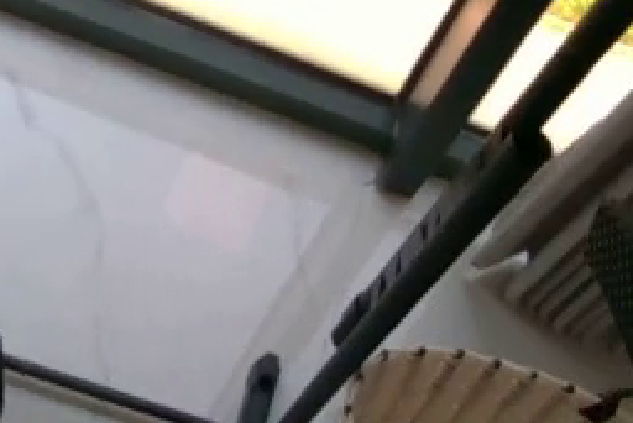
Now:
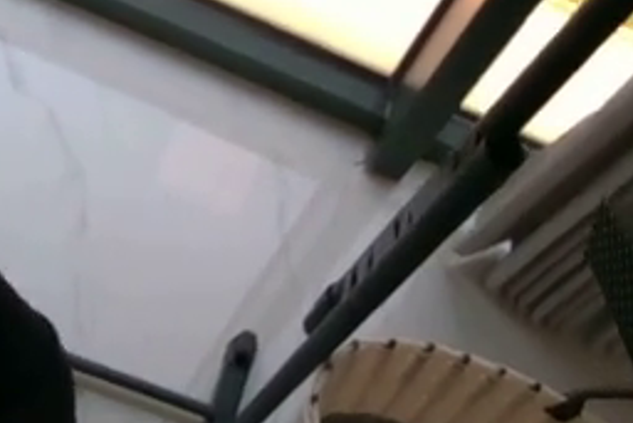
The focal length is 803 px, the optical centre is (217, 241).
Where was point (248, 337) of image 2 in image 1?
[271, 359]
